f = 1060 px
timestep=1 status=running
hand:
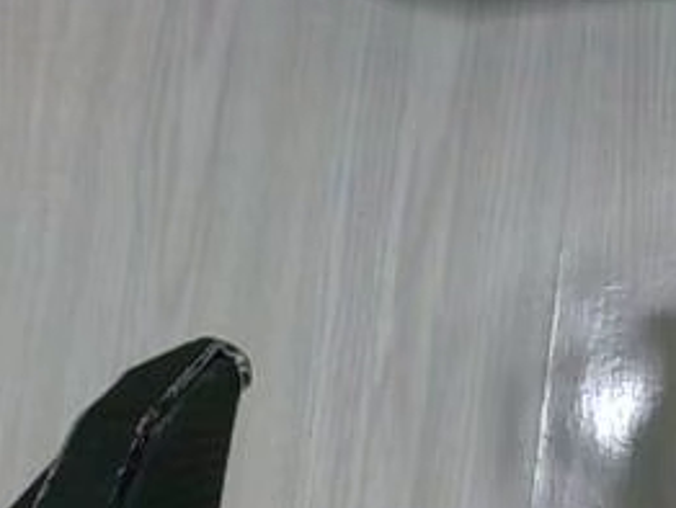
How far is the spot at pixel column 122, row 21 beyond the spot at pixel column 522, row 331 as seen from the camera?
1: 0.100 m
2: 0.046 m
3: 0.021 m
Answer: 1: 0.100 m
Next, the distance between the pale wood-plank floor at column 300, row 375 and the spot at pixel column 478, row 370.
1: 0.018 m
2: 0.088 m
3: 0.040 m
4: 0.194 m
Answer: 2: 0.088 m
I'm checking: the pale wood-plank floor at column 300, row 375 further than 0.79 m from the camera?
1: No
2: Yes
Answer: 1: No
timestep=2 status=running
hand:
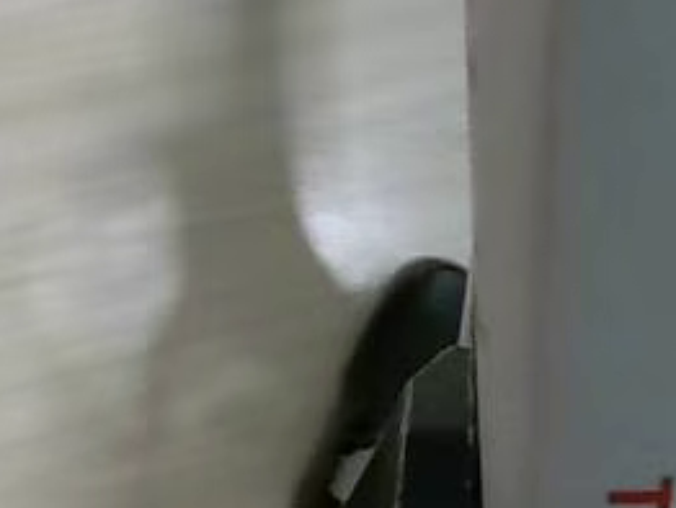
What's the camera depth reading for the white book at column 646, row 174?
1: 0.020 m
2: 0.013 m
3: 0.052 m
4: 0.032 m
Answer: 3: 0.052 m
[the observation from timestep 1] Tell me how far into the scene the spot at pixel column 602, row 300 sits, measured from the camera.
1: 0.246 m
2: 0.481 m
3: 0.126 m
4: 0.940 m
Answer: 2: 0.481 m
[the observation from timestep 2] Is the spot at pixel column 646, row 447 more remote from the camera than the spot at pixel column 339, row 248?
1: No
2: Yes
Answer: 1: No
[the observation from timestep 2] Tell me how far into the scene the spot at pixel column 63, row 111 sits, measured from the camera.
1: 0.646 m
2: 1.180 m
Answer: 1: 0.646 m
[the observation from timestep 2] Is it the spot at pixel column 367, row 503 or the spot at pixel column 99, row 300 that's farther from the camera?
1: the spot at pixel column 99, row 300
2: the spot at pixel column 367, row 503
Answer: 1: the spot at pixel column 99, row 300
